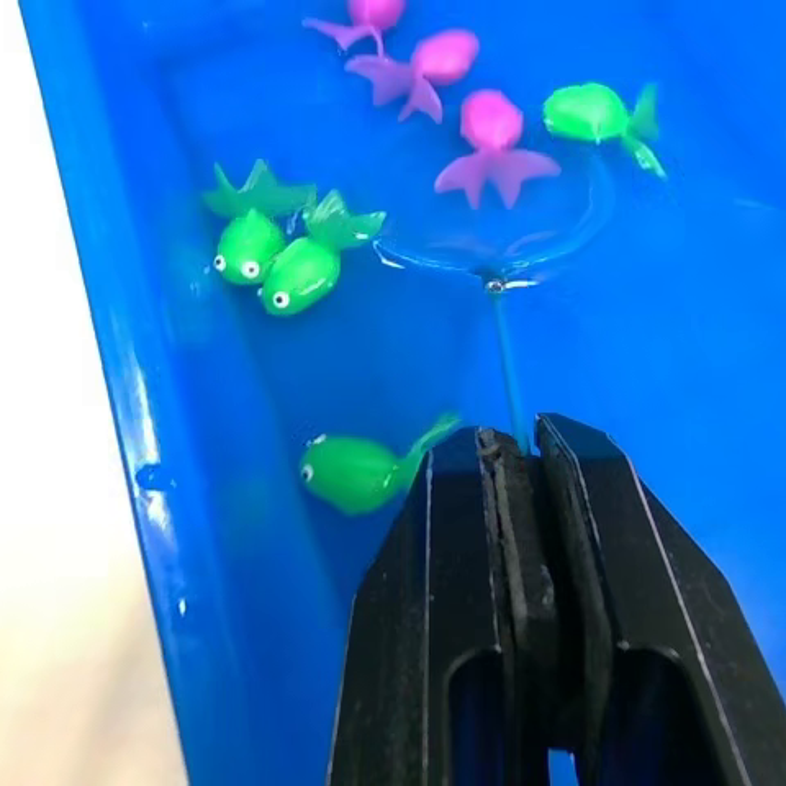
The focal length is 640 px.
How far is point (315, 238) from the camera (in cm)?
17.2
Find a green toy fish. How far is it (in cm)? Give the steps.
Location: (302, 277)
Endpoints: (268, 313), (348, 213)
Size in pixels = √((348 − 268)² + (313 − 213)²) = 128 px
Real size ≈ 3.6 cm
Depth = focal length × real size ÷ size in pixels = 640 × 3.6 ÷ 128 = 18.0 cm
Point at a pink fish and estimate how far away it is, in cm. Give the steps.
Location: (492, 121)
Endpoints: (436, 190), (521, 129)
Size in pixels = √((521 − 436)² + (190 − 129)²) = 105 px
Real size ≈ 2.9 cm
Depth = focal length × real size ÷ size in pixels = 640 × 2.9 ÷ 105 = 17.7 cm
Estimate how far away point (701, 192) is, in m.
0.191
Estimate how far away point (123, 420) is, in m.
0.096
